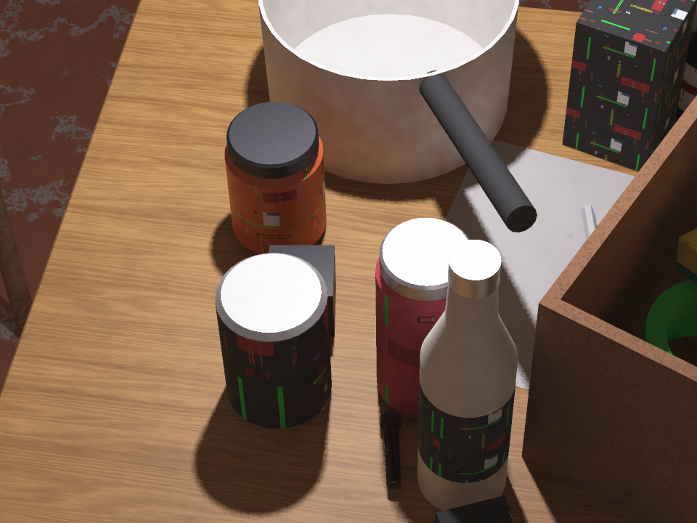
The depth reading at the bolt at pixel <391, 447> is one hundred thirteen centimetres.
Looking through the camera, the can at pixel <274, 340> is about one hundred seven centimetres away.
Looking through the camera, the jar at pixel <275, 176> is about one hundred eighteen centimetres away.
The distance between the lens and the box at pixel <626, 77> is one hundred twenty-four centimetres.
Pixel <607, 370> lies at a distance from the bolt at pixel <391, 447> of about eighteen centimetres.
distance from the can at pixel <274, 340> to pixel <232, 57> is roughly thirty-nine centimetres
